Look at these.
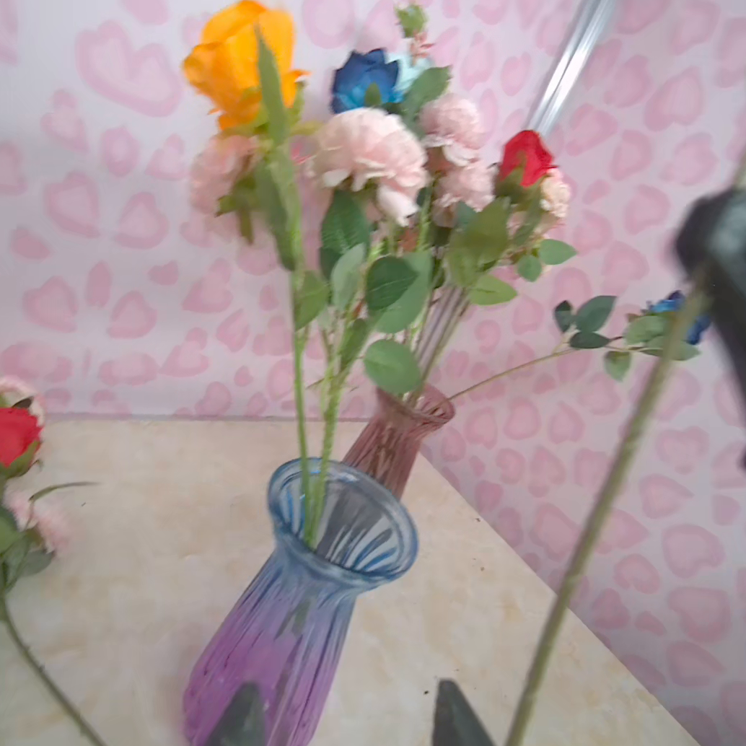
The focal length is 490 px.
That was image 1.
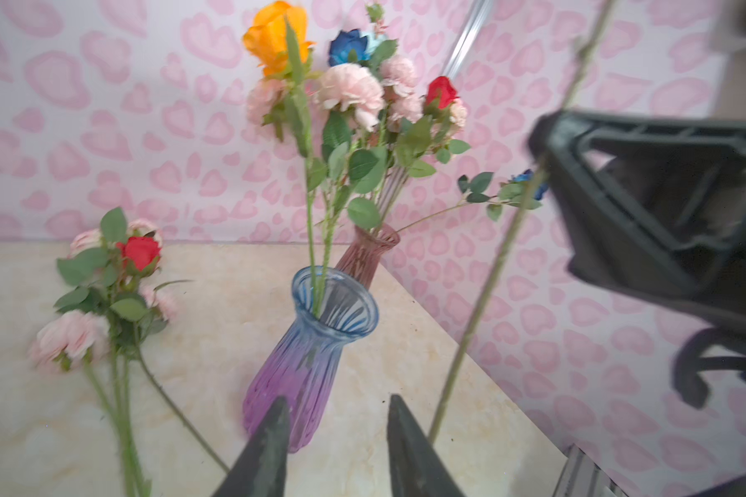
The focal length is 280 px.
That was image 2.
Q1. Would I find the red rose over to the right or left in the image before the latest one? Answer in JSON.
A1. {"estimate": "left"}

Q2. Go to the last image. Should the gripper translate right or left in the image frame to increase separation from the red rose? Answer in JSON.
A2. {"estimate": "right"}

